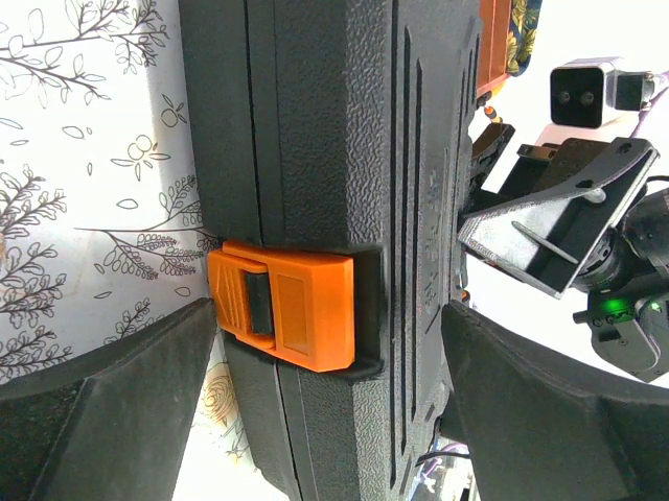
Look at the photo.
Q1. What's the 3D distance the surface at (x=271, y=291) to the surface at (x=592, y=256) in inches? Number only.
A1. 10.1

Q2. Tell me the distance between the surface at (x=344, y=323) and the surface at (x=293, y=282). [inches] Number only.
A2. 0.8

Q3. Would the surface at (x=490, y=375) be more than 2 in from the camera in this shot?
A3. yes

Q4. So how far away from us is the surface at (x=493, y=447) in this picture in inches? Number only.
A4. 4.0

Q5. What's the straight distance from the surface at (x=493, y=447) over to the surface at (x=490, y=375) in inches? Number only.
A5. 0.7

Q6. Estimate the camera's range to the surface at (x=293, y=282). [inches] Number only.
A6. 4.7

